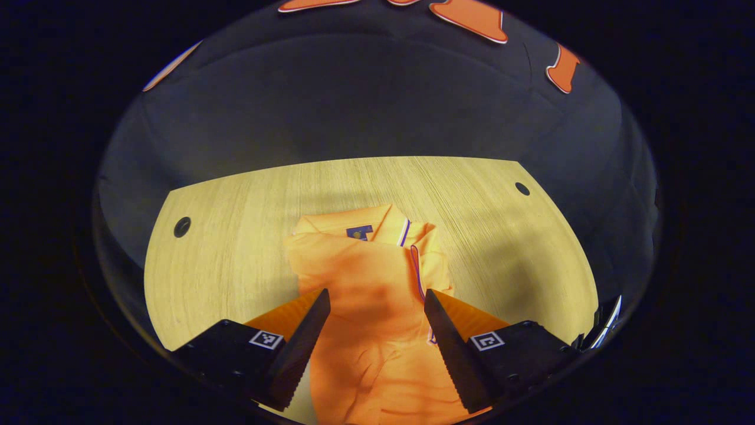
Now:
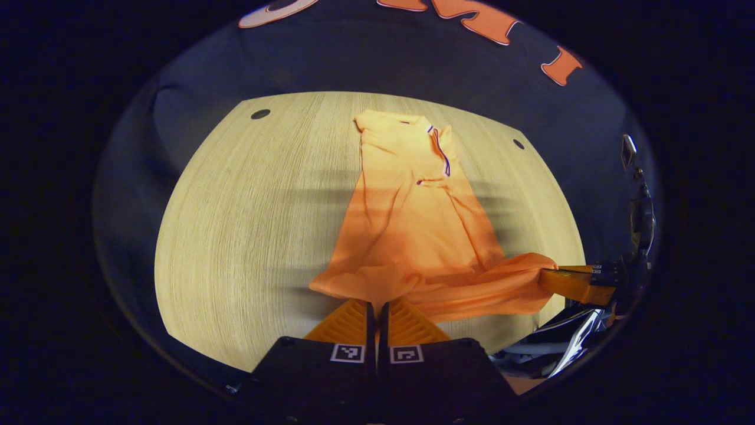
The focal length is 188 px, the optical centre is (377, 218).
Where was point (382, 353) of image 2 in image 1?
on the gripper
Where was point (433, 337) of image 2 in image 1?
on the gripper
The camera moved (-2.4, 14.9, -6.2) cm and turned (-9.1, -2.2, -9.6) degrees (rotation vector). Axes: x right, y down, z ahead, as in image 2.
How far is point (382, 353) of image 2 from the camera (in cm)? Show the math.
In image 1: it moves with the camera, so can't triangulate
Estimated depth ≈ 7.0 cm
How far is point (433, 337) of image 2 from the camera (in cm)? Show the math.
In image 1: it moves with the camera, so can't triangulate
Estimated depth ≈ 8.3 cm
